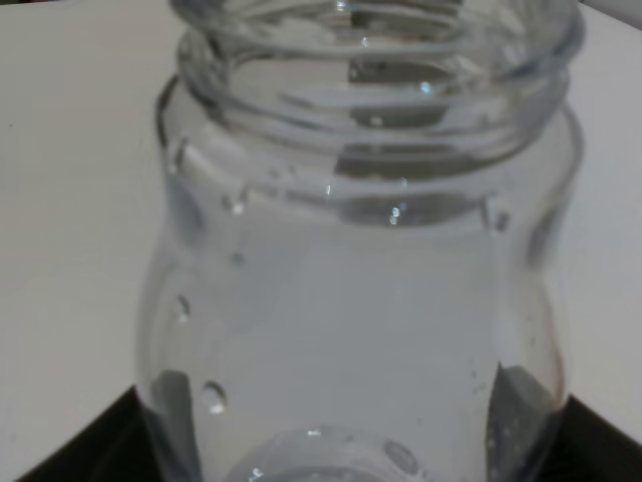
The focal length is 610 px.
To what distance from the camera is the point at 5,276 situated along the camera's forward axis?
244 millimetres

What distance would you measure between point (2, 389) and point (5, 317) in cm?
3.3

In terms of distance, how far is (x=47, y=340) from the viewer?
0.221 metres

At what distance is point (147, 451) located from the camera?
0.114 meters

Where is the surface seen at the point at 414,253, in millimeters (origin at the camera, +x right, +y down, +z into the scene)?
(42, 5, 279)

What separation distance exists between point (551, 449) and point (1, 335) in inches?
7.78

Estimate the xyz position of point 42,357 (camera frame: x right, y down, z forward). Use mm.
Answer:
(-98, 40, 215)

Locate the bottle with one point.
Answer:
(361, 252)

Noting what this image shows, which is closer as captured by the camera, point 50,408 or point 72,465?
point 72,465

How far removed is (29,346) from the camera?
0.718 ft

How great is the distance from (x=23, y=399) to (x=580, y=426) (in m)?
0.178

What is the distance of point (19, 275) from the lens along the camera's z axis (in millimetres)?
244

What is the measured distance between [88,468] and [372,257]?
19.6 centimetres

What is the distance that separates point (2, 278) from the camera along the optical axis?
24.3 cm

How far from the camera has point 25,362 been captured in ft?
0.700

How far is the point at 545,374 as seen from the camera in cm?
23.6
